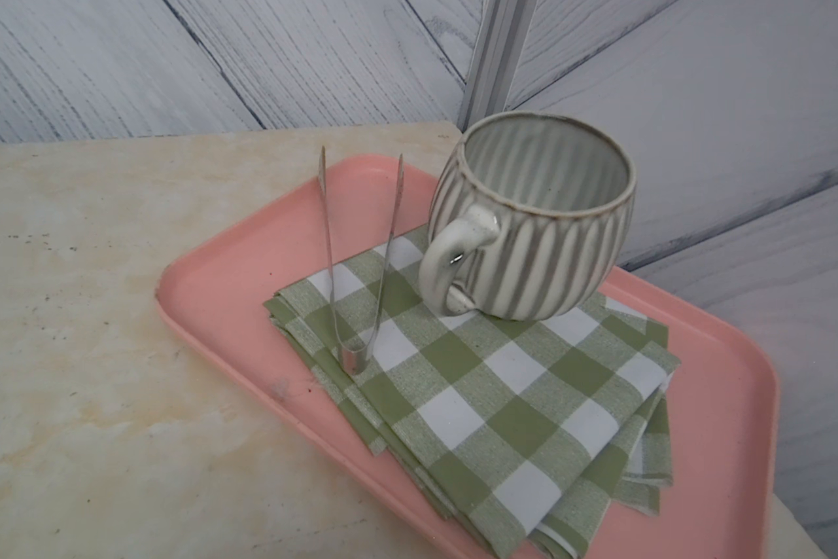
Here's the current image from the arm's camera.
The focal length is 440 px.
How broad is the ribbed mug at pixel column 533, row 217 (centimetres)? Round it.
9 cm
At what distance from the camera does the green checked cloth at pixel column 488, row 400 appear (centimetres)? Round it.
20 cm
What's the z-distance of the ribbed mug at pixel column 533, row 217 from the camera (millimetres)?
197 mm
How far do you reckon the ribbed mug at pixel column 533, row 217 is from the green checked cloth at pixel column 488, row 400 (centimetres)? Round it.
8 cm
